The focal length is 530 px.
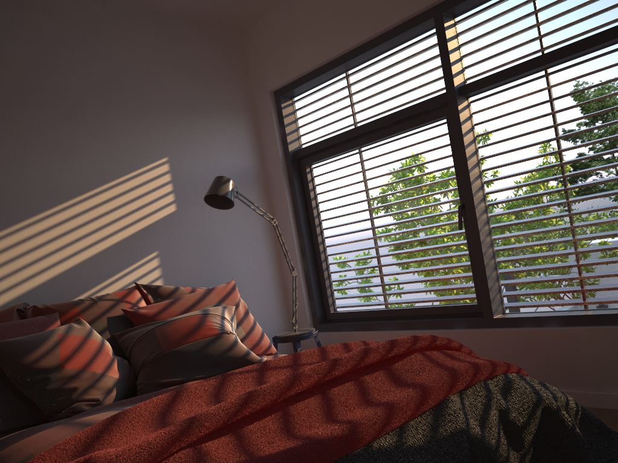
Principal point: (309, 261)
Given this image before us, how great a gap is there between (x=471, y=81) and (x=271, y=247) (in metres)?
1.94

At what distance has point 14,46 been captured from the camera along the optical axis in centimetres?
312

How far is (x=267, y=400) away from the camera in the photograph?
62.3 inches

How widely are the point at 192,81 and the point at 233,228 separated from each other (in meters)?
1.12

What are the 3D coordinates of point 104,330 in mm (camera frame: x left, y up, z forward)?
(1096, -371, 2859)

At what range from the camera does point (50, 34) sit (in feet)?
10.7

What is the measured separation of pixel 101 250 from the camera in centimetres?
334

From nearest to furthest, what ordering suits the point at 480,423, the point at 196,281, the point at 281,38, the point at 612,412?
the point at 480,423 < the point at 612,412 < the point at 196,281 < the point at 281,38

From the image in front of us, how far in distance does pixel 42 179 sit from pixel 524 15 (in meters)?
2.89

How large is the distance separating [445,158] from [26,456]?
2.74 meters

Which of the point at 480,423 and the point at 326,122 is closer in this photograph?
the point at 480,423

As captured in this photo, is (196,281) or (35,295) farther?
(196,281)

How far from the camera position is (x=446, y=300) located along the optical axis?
3504mm

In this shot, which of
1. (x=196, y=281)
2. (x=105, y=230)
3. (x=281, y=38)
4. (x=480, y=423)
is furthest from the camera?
(x=281, y=38)

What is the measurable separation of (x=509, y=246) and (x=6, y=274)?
9.41 ft

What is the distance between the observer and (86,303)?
2.95 m

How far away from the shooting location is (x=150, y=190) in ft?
11.9

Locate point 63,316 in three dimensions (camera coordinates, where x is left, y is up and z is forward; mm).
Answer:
(1300, -297, 2831)

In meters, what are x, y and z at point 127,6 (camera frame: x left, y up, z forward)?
(1.24, 1.74, 3.65)

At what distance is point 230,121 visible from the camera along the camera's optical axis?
4.15 metres

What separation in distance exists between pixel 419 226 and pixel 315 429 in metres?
2.26

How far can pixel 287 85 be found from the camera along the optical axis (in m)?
4.12

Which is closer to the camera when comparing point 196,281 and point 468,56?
point 468,56
